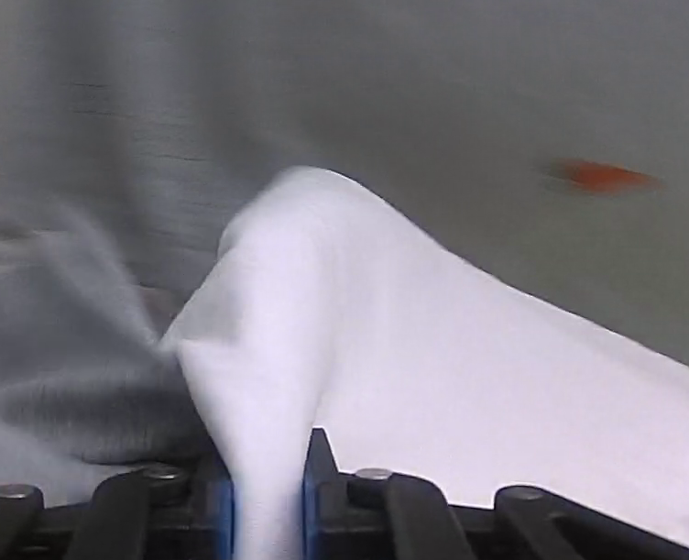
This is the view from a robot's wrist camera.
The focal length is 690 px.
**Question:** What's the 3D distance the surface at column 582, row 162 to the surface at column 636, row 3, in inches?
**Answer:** 4.9 in

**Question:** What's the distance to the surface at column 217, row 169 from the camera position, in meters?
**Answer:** 0.554 m

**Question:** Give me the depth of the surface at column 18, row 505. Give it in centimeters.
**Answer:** 8.3 cm

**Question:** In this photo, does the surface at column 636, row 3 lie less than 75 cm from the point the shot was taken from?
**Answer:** yep

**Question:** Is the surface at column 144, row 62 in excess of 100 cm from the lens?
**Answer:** nope

